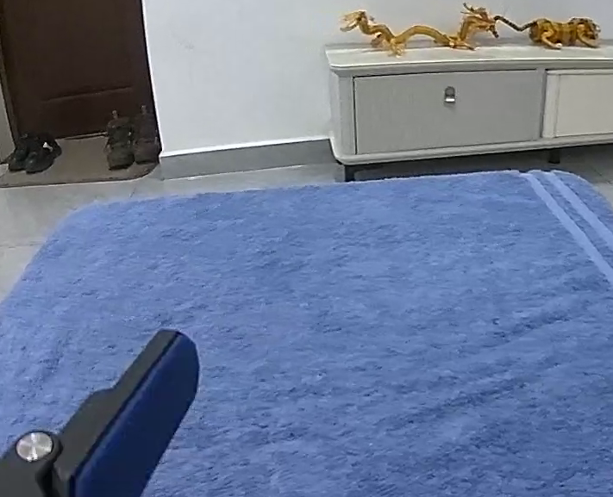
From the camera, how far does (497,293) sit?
1.268 feet

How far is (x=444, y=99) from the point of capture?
143.1 centimetres

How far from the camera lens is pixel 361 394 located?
32.2cm

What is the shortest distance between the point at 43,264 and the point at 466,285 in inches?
15.99

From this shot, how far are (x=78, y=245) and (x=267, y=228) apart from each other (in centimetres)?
20.4

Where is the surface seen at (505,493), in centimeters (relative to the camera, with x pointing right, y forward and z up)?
(9.7, 24.4, -13.3)

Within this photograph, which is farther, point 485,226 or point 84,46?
point 84,46

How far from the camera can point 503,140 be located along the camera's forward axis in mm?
1504

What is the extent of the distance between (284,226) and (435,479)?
30.1 centimetres

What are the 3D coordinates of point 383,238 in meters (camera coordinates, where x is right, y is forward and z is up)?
(0.069, 0.476, 0.009)

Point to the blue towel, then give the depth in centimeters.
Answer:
(354, 339), 36.6 centimeters

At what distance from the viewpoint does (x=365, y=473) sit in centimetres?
27.2

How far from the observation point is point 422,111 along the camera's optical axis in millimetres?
1445

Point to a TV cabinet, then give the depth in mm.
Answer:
[553,101], 1444 mm

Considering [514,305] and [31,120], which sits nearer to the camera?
[514,305]

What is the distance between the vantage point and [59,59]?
2183 millimetres

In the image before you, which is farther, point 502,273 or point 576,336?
point 502,273

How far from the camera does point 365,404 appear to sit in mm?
315

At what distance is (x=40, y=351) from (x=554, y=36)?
1.661 meters
